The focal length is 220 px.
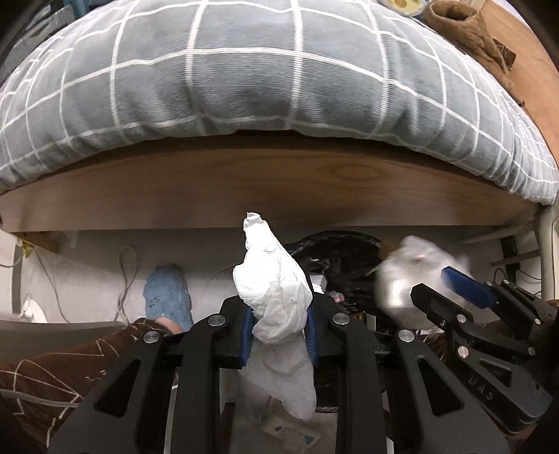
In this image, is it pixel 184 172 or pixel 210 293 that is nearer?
pixel 184 172

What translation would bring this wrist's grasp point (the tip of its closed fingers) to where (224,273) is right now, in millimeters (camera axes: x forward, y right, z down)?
(373, -128, 72)

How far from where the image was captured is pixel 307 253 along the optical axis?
304 mm

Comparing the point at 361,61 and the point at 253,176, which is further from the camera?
the point at 253,176

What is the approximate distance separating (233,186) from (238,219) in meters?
0.08

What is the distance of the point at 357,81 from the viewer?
0.08 meters

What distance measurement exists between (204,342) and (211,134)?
99mm

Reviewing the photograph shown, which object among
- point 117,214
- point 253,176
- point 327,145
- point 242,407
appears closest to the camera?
point 327,145

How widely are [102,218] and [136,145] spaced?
174 millimetres

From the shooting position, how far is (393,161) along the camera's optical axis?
0.511ft

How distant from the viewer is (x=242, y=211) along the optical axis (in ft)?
0.78

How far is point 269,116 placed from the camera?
0.09 m

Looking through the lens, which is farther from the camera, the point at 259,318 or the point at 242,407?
the point at 242,407

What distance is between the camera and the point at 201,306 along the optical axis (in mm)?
472

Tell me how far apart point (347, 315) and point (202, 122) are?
11.1 centimetres

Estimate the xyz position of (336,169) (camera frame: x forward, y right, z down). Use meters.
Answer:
(0.169, 0.049, -0.050)

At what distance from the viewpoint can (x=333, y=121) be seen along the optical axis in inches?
3.82

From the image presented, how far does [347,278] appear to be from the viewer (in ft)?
1.34

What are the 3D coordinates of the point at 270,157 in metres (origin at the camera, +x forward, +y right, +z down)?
(0.152, -0.005, -0.053)

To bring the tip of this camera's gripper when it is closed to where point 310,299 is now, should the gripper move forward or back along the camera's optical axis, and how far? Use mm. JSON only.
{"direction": "back", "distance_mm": 40}

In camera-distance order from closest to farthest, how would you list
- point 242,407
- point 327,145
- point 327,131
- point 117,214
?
1. point 327,131
2. point 327,145
3. point 117,214
4. point 242,407

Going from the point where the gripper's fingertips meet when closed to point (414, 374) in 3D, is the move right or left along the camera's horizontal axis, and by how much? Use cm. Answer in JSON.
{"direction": "right", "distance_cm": 4.2}

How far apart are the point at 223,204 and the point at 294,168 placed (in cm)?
9.2

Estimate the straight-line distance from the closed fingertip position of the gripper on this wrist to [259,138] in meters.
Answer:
0.10

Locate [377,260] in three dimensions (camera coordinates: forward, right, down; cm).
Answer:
(32.4, 16.3, 5.1)

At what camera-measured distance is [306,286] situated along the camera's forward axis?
0.304 feet

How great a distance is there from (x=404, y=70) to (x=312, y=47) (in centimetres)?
5.5
